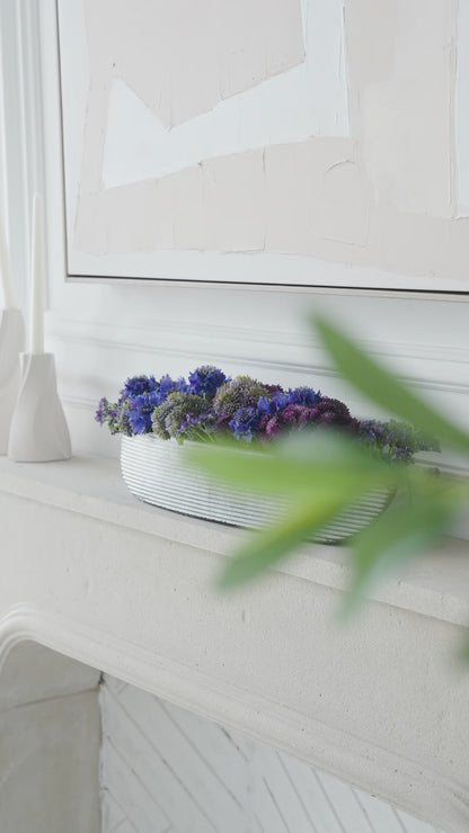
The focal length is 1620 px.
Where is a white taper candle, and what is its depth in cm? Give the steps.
Location: (37, 279)
Opposite edges: (36, 352), (37, 194)
Span in pixels = √((37 − 36)² + (352 − 194)²) = 158 px
Physical span ≈ 22.0 cm
Distance = focal length × physical span / span in pixels = 1620 × 22.0 / 158 = 225.6 cm
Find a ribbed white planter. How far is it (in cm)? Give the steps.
Location: (218, 500)
Opposite edges: (121, 466), (364, 527)
Span in pixels = √((364 − 121)² + (527 − 466)²) = 251 px
Physical span ≈ 29.0 cm
Distance = focal length × physical span / span in pixels = 1620 × 29.0 / 251 = 187.2 cm
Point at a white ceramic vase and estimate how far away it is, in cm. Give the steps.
Location: (38, 414)
Opposite edges: (37, 354), (40, 462)
Span in pixels = √((40 − 37)² + (462 − 354)²) = 108 px
Physical span ≈ 15.0 cm
Distance = focal length × physical span / span in pixels = 1620 × 15.0 / 108 = 225.0 cm
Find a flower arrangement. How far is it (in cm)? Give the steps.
Location: (245, 412)
Opposite edges: (103, 399), (434, 442)
Span in pixels = √((434 − 103)² + (442 − 399)²) = 334 px
Physical span ≈ 38.1 cm
Distance = focal length × physical span / span in pixels = 1620 × 38.1 / 334 = 184.8 cm
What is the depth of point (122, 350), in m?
2.237
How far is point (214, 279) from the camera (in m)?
2.015
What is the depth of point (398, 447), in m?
1.705
